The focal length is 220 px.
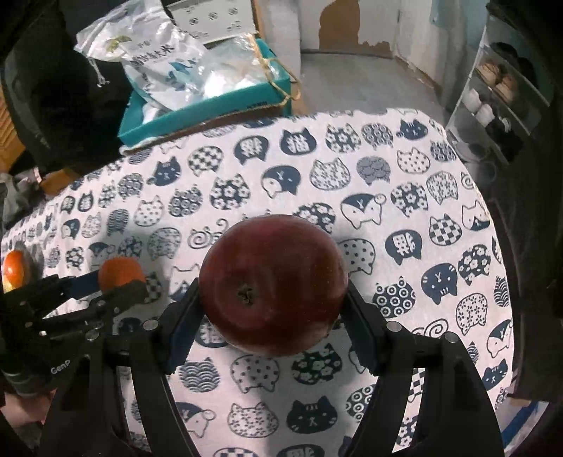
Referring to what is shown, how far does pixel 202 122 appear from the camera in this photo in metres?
0.355

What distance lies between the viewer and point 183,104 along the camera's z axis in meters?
0.360

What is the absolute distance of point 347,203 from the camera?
7.92 inches

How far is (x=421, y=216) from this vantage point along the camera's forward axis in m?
0.177

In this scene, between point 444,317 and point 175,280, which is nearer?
point 444,317

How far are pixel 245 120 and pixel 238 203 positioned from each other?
0.806ft

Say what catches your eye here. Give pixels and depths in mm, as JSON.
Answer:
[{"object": "dark red apple", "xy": [273, 285], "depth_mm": 74}]

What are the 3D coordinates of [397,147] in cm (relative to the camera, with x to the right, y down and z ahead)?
(14.5, -9.3, 21.0)

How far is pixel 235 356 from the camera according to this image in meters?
0.158

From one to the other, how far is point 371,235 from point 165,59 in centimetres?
50.0

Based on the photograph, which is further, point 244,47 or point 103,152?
point 103,152

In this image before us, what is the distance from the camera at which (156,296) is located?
18.6cm

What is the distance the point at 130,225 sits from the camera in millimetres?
216

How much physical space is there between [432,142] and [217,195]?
10.24 inches

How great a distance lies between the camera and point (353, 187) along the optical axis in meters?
0.206

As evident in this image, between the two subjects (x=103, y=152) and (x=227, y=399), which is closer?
(x=227, y=399)

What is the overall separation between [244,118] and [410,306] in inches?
15.56

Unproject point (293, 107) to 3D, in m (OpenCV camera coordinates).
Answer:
(0.045, -0.248, 0.399)
